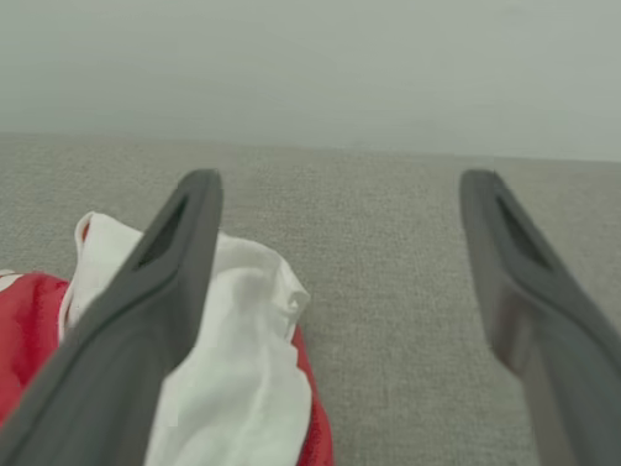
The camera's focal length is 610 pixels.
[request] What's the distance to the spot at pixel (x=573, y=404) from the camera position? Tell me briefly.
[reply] The depth is 70 mm.
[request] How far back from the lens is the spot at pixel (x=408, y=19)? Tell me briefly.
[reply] I'd estimate 565 mm.
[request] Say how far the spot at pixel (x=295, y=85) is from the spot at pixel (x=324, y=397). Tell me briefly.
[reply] They're about 424 mm apart.
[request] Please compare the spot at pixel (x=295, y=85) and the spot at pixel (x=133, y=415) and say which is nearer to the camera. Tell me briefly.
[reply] The spot at pixel (x=133, y=415) is closest.
